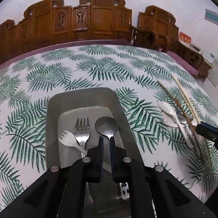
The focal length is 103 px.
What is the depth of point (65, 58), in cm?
37.6
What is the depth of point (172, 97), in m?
0.272
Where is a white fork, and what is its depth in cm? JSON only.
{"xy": [67, 138], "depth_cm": 16.2}
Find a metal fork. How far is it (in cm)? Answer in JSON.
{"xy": [82, 132], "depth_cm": 18.4}
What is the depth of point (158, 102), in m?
0.257
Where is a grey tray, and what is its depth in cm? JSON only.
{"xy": [83, 94], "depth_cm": 19.1}
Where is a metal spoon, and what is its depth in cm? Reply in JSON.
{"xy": [107, 125], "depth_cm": 19.4}
